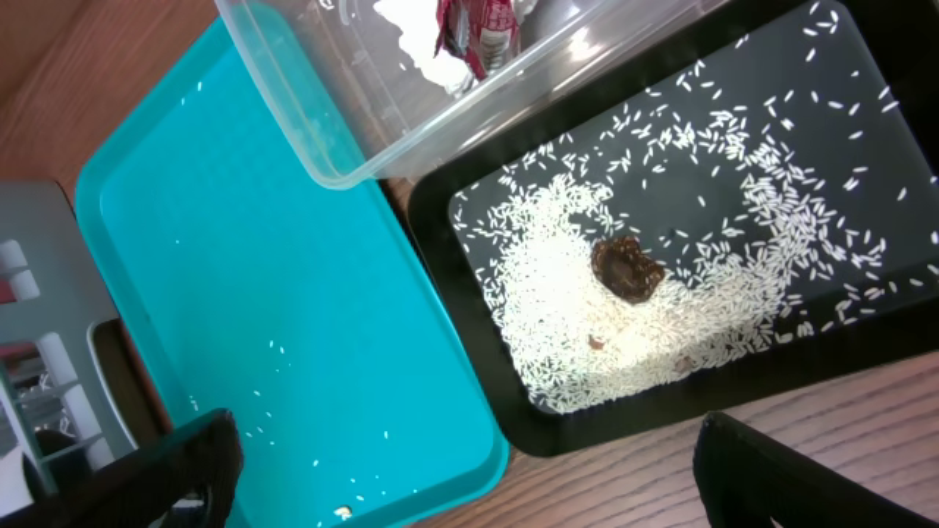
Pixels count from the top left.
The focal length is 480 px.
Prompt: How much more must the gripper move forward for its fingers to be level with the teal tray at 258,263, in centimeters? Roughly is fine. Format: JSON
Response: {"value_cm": 29}

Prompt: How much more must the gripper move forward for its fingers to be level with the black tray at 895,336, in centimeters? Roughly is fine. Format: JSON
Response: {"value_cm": 13}

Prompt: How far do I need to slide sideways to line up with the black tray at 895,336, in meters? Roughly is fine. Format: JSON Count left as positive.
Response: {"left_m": -0.21}

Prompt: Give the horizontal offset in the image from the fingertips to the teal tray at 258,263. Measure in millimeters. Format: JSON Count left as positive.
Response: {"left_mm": 175}

